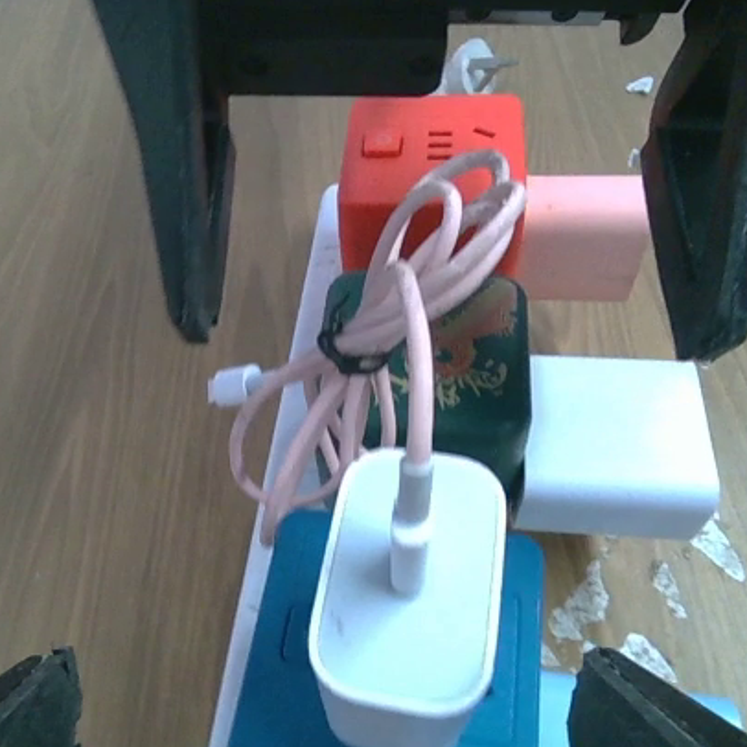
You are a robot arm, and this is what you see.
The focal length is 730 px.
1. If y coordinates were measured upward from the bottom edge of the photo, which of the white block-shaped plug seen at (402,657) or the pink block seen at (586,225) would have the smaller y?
the white block-shaped plug
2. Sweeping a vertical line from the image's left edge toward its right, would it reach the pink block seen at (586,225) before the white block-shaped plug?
no
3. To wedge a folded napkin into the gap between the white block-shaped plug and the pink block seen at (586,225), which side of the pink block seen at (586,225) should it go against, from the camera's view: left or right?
left
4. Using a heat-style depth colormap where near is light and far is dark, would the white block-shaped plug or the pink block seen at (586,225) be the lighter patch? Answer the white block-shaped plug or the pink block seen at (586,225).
the white block-shaped plug
